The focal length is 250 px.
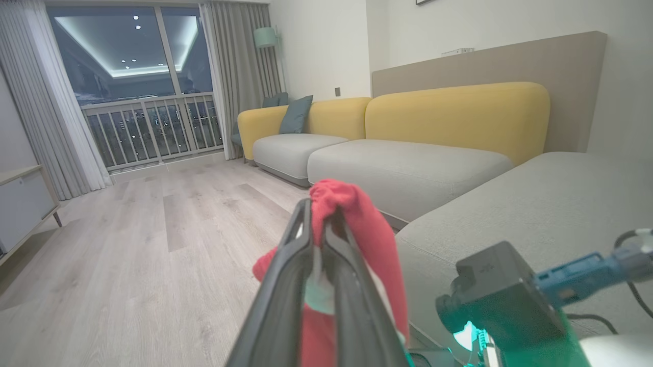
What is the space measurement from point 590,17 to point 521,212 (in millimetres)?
1667

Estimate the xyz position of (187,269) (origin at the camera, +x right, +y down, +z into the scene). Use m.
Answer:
(-0.678, 0.468, 1.223)

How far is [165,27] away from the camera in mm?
3347

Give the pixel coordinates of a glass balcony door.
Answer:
(148, 123)

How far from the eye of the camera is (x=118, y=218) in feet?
6.426

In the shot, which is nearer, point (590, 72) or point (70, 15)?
point (590, 72)

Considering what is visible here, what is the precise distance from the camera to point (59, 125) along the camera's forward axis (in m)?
2.466

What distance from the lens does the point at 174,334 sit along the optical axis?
0.858 metres

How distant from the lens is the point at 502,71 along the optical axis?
57.73 inches

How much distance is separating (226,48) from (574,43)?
3768mm

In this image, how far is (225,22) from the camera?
11.442ft

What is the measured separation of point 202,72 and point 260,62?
0.878m

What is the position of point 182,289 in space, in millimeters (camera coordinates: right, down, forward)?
(-628, 503, 1087)

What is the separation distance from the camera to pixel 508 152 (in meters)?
1.282

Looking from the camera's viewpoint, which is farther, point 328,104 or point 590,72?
point 328,104

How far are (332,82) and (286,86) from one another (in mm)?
1269

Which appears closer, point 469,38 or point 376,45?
point 469,38

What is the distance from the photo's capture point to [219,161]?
12.277ft
